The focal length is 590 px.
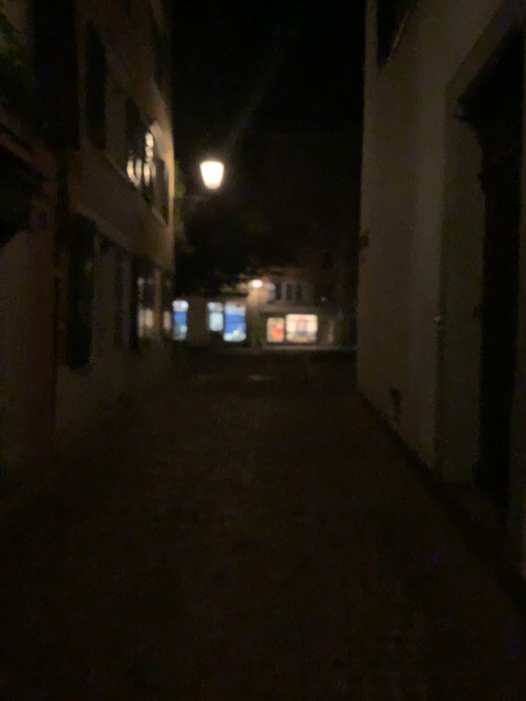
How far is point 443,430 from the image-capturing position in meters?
4.52

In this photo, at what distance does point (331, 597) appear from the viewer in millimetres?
3066

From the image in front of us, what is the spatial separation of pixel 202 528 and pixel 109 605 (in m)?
1.07

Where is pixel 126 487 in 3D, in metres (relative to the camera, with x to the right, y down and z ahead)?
(-1.09, 1.16, 4.73)

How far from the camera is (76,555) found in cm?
350

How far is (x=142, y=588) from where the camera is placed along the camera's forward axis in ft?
10.3

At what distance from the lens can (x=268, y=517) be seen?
4.16 metres

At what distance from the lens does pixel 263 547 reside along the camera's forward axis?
3.67 m

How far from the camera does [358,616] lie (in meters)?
2.89

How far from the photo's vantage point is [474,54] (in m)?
3.91

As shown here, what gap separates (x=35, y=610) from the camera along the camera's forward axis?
290 cm

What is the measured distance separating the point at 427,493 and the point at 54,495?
9.42 feet

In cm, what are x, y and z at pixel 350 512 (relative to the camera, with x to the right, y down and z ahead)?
(64, 122, 425)

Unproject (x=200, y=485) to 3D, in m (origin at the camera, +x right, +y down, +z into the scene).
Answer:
(-0.51, 1.16, 4.84)

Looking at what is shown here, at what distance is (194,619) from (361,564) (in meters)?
1.07
